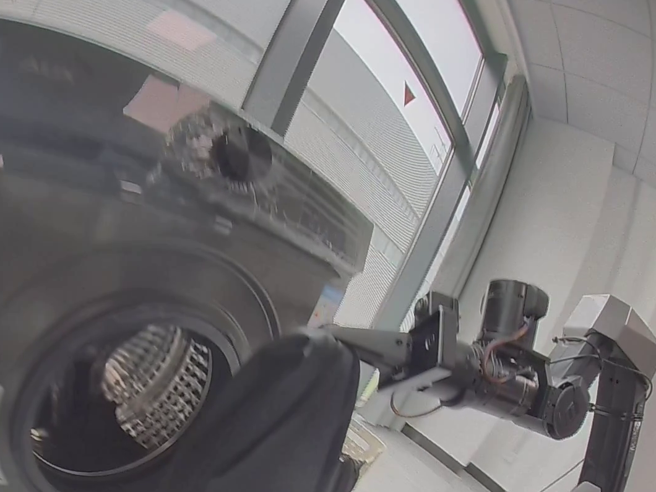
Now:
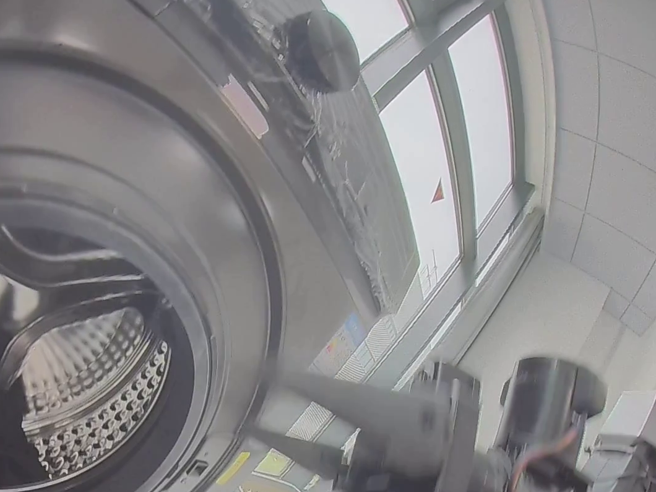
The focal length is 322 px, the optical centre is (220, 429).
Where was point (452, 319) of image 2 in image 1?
[464, 204]
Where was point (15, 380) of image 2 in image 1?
[99, 391]
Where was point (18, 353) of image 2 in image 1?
[97, 374]
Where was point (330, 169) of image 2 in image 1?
[273, 225]
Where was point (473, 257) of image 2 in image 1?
[465, 143]
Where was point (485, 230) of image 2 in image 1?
[469, 114]
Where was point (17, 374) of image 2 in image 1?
[99, 387]
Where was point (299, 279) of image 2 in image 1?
[277, 288]
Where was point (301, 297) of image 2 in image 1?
[282, 298]
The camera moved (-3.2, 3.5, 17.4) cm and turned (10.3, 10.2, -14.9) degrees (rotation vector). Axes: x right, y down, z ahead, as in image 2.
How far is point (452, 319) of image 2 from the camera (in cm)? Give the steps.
Match in image 1: (464, 204)
Lens distortion: too large to triangulate
Depth ≈ 177.7 cm
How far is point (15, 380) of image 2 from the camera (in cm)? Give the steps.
Match in image 1: (99, 391)
Lens distortion: too large to triangulate
Depth ≈ 45.7 cm
